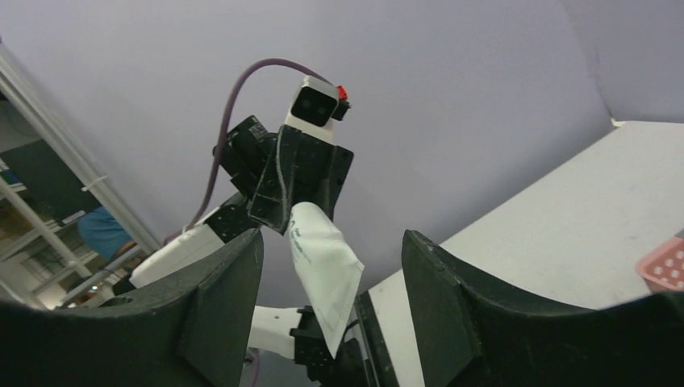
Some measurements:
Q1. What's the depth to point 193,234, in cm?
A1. 48.0 centimetres

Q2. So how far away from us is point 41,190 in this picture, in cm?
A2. 83.5 centimetres

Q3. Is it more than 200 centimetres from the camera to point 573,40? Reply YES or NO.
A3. NO

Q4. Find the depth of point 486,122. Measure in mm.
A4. 801 millimetres

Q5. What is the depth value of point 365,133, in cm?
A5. 78.2 centimetres

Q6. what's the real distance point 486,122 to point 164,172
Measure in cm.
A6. 73.1 centimetres

